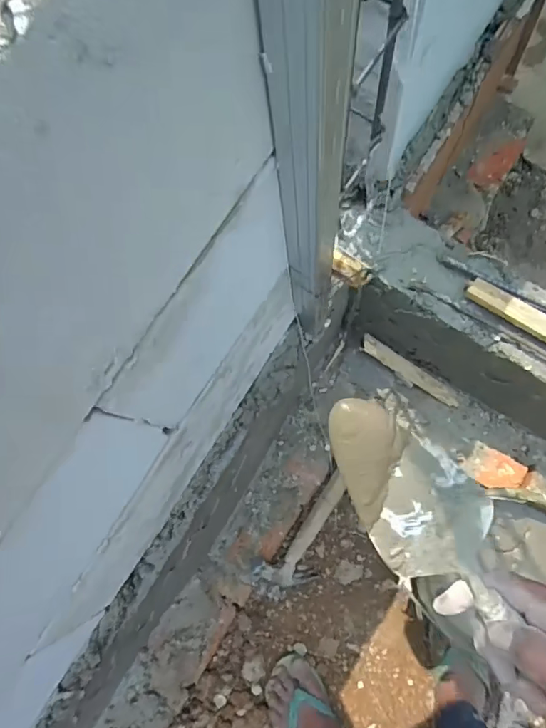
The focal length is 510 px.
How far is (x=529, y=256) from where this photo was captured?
1273mm

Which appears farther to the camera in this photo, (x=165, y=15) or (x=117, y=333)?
(x=117, y=333)

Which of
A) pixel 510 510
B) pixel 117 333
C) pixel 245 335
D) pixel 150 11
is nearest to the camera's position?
pixel 150 11

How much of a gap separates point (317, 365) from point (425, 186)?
0.448 m

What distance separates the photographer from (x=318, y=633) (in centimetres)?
102.0

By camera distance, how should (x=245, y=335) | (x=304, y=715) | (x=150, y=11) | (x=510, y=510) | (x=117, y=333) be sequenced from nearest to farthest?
(x=150, y=11)
(x=117, y=333)
(x=245, y=335)
(x=510, y=510)
(x=304, y=715)

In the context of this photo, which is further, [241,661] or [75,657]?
[241,661]

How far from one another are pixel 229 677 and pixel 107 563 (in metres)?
0.602

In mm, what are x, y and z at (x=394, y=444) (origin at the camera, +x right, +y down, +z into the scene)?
(84, 56, 347)

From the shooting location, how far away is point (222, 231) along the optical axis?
1.186ft

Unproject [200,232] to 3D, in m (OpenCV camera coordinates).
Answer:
(-0.046, -0.084, 0.333)

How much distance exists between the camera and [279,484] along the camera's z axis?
3.360 ft

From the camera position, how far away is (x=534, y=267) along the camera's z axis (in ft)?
4.168

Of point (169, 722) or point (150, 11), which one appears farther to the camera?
point (169, 722)

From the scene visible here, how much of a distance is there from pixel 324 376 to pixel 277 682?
0.610m

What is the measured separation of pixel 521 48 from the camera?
3.629 feet

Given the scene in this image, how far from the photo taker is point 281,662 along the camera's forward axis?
0.996m

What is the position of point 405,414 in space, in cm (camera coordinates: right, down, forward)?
(27.5, 10.5, 104.5)

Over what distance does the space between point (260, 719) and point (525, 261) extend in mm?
1208

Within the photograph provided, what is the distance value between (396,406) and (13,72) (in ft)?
3.162

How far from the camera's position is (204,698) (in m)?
1.002

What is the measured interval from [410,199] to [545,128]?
2.001 feet

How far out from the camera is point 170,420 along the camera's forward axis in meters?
0.504
